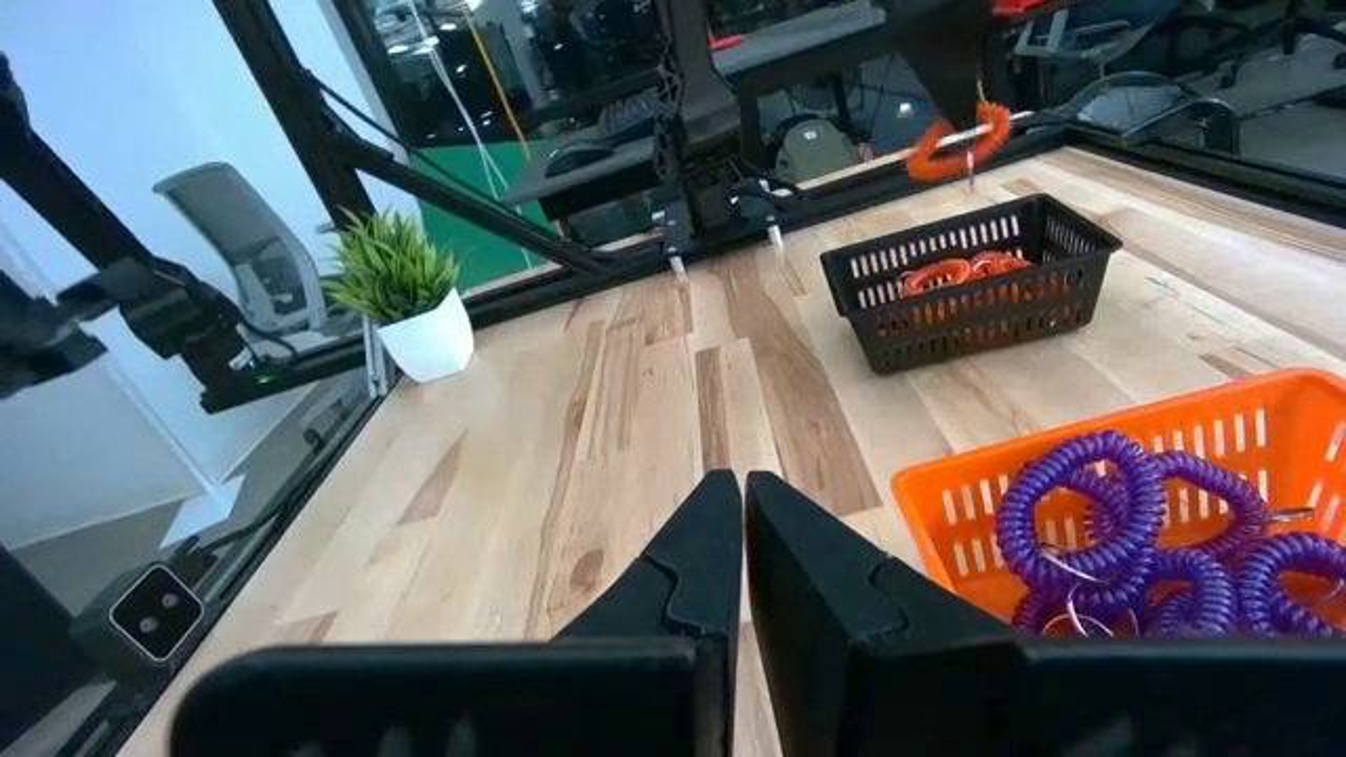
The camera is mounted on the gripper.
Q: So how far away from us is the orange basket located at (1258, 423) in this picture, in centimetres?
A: I'd say 24.4 cm.
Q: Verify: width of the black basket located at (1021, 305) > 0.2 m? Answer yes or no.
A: no
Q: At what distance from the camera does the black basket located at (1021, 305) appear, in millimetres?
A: Roughly 394 mm.
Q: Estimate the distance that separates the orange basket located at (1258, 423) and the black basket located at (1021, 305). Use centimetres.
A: About 16.2 cm.
